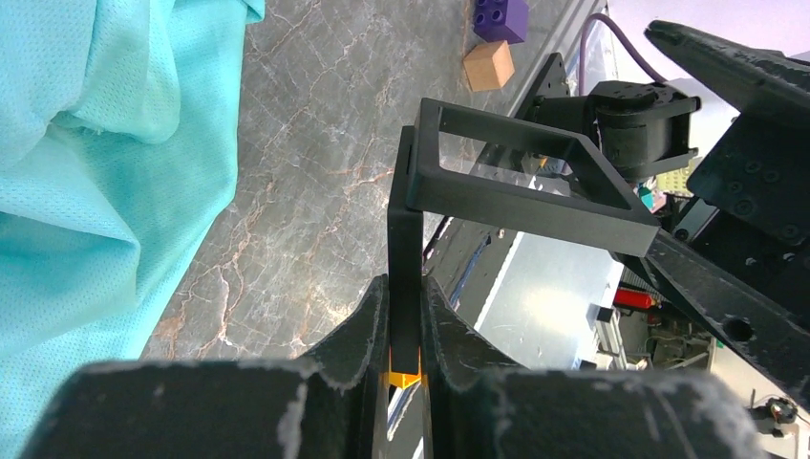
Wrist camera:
Would the gripper have to move left or right to meet the garment located at <122, 69>?
Answer:
left
How much distance separates the camera from the garment located at <122, 69> in centimeters? Roughly is fine.
Answer:
around 14 cm
